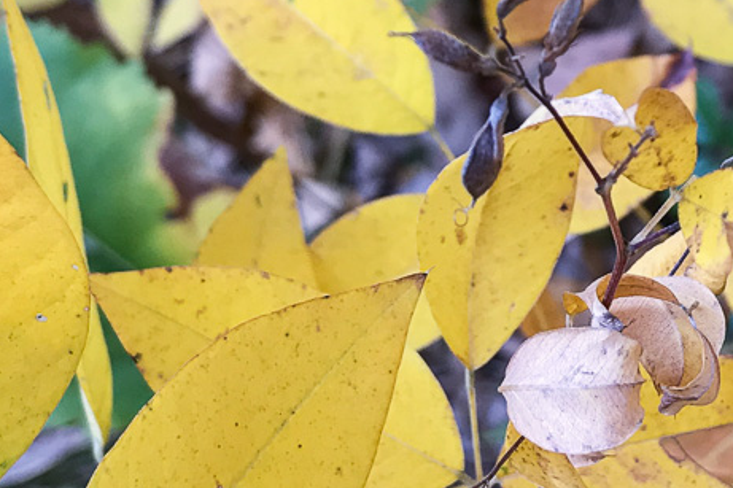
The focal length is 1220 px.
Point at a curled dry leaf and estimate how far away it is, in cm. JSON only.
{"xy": [574, 390], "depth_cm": 10.5}
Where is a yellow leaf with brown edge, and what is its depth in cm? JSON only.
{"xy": [56, 189], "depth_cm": 12.6}
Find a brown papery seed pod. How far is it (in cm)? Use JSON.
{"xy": [452, 51], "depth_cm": 10.3}
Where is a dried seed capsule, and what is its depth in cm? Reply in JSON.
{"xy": [487, 150], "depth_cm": 10.2}
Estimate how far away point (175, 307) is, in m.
0.128
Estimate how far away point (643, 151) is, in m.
0.120
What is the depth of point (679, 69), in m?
0.161
